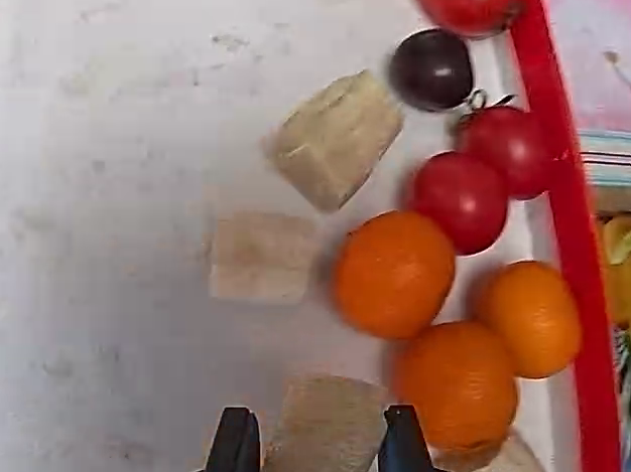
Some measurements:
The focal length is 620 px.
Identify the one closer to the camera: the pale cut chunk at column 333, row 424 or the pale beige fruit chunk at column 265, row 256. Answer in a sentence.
The pale cut chunk sits closer.

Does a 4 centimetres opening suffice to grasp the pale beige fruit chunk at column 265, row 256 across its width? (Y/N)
Y

